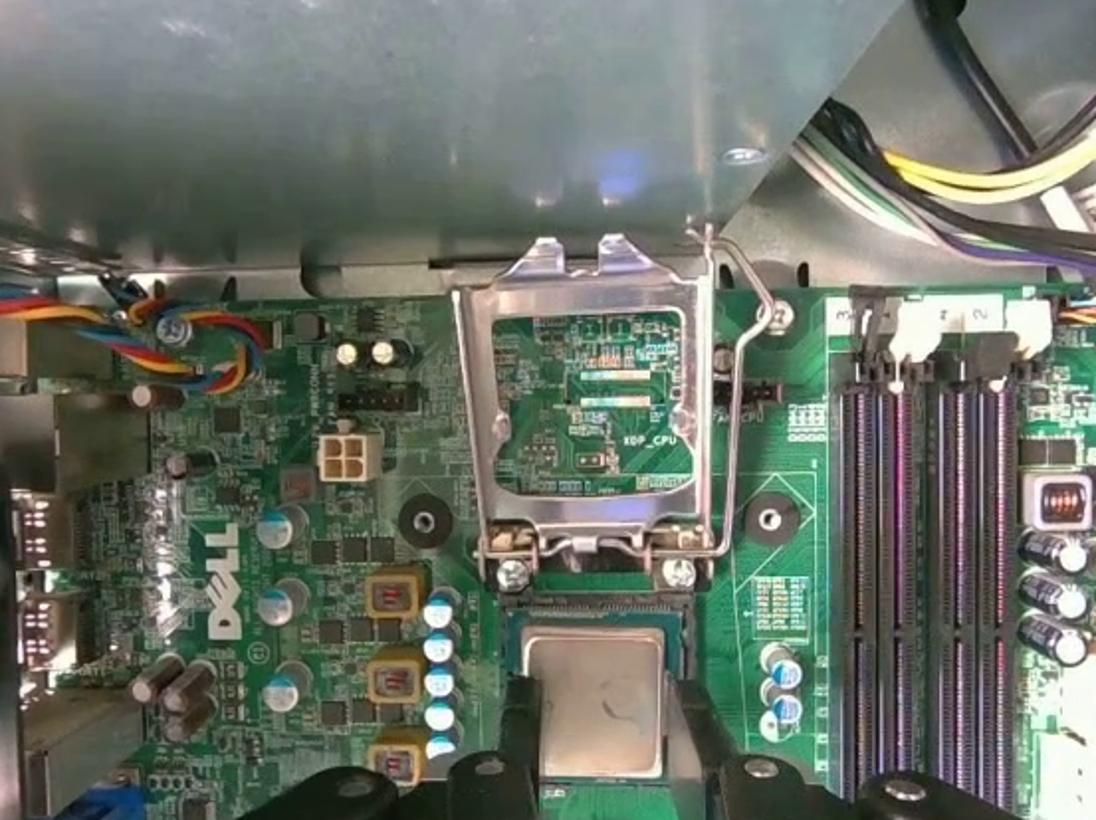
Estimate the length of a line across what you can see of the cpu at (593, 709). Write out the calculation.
Physical size ≈ 3.2 cm
Opposite edges: (593, 626), (593, 777)
Size in pixels = 777 - 626 = 151 px
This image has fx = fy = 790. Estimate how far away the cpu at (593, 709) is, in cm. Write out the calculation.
Depth = focal length × physical size / size in pixels = 790 × 3.2 / 151 = 16.7 cm
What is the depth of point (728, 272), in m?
0.174
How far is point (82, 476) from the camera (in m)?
0.153
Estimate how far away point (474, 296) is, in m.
0.145
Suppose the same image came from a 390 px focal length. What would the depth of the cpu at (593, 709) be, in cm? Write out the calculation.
Depth = focal length × physical size / size in pixels = 390 × 3.2 / 151 = 8.3 cm
